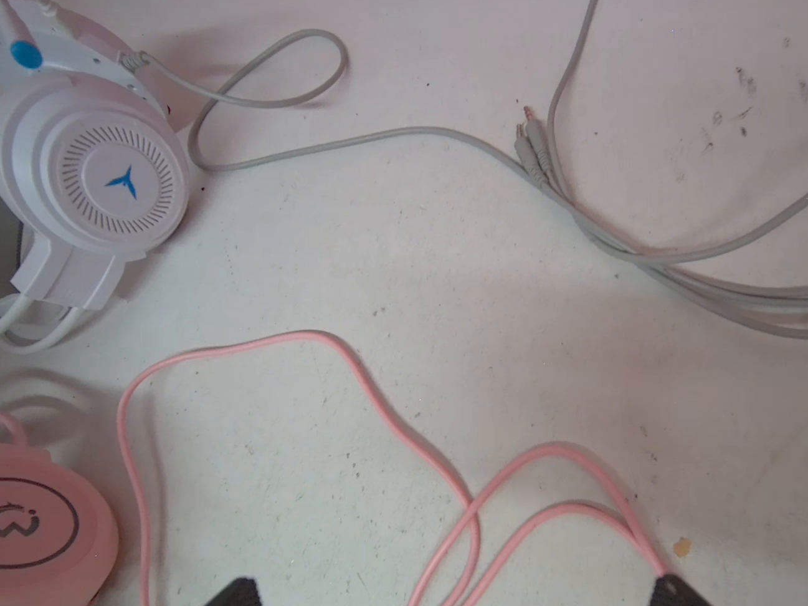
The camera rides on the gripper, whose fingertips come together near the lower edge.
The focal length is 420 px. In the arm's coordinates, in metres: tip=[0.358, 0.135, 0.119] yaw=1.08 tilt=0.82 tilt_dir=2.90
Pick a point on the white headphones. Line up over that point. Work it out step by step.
White headphones: pixel (81, 150)
Going straight down, the gripper lands at: (509, 553)
Gap right in the image ~ -0.217 m
Gap up in the image ~ 0.197 m
Image right, in the arm's axes = (cos(yaw), sin(yaw)) = (cos(1.08), sin(1.08)) = (0.471, 0.882)
Image up, in the arm's axes = (-sin(yaw), cos(yaw)) = (-0.882, 0.471)
Move = gap right * image right + gap up * image up = -0.217 * (0.471, 0.882) + 0.197 * (-0.882, 0.471) = (-0.276, -0.099) m
New position = tip + move = (0.358, 0.135) + (-0.276, -0.099) = (0.082, 0.036) m
Length of the move = sqrt((-0.276)**2 + (-0.099)**2) = 0.293 m
Lined up before moving (within 0.02 m)? 0.293 >= 0.02, so no
